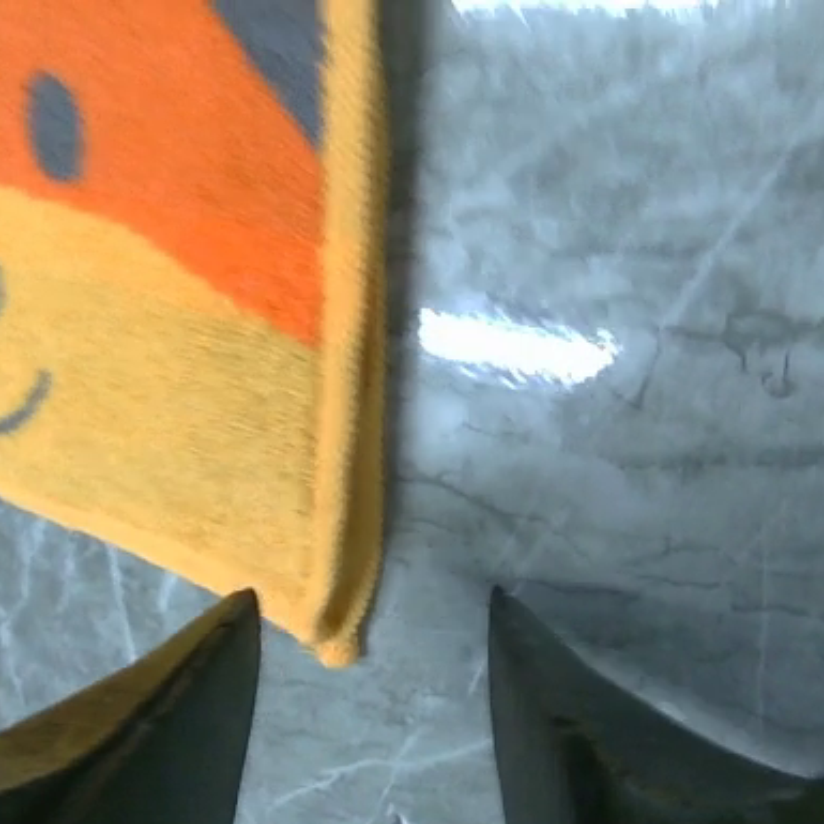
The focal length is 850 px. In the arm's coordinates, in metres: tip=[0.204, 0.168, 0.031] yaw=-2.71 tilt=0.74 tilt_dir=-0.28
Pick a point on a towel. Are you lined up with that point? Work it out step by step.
Towel: at (56, 245)
Spot straight below the gripper: (435, 566)
Offset right in the picture ≈ -0.093 m
Offset up in the picture ≈ 0.056 m
Picture right, in the arm's axes = (cos(yaw), sin(yaw)) = (cos(-2.71), sin(-2.71)) = (-0.908, -0.418)
Picture up, in the arm's axes = (-sin(yaw), cos(yaw)) = (0.418, -0.908)
Move = offset right × picture right + offset up × picture up = -0.093 × (-0.908, -0.418) + 0.056 × (0.418, -0.908) = (0.108, -0.012) m
New position = tip + move = (0.204, 0.168) + (0.108, -0.012) = (0.312, 0.156) m
Length of the move = √(0.108² + (-0.012)²) = 0.109 m
Lined up (within 0.02 m)? 0.109 ≥ 0.02, so no
